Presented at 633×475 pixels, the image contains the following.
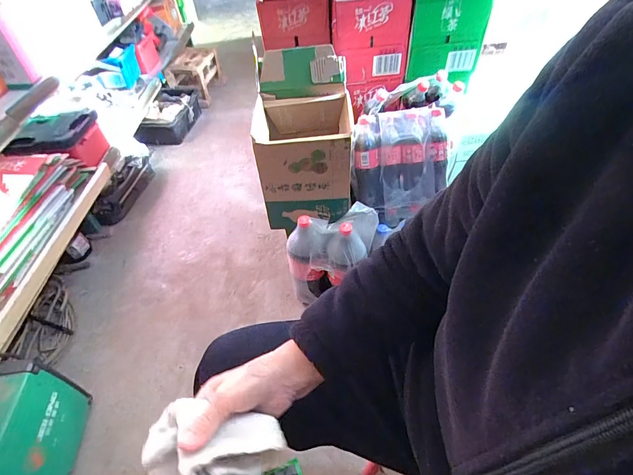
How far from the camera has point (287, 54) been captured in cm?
78.7

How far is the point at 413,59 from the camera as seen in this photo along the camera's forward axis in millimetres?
1005

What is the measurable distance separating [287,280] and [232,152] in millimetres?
754

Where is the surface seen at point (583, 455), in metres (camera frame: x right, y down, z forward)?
(0.118, 0.096, 0.155)

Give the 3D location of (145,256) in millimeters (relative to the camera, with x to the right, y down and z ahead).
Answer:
(-609, 67, 1224)

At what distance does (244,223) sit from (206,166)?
0.404 meters

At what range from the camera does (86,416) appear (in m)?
0.854

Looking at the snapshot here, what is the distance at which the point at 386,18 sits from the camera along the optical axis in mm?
909

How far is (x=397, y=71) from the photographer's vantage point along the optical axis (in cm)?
103.8

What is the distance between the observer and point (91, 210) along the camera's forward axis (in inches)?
48.42

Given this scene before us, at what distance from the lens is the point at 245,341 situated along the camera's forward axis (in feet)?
1.686

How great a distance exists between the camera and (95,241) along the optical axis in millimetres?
1271

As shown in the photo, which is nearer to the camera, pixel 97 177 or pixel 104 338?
pixel 104 338

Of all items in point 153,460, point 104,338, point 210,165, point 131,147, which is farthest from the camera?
point 210,165

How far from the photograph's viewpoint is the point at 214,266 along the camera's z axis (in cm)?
117.9

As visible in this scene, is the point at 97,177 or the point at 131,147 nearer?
the point at 97,177

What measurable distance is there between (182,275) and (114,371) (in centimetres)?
34.2

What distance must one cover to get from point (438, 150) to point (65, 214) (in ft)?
3.594

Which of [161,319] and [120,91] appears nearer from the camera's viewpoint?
[161,319]

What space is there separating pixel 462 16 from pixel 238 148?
40.09 inches

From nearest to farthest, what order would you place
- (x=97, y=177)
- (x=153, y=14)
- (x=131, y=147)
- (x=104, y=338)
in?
(x=104, y=338), (x=97, y=177), (x=131, y=147), (x=153, y=14)

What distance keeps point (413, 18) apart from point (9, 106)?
1.213 meters

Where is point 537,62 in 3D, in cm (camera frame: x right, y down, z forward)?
(116.2, -91.7, 185.4)
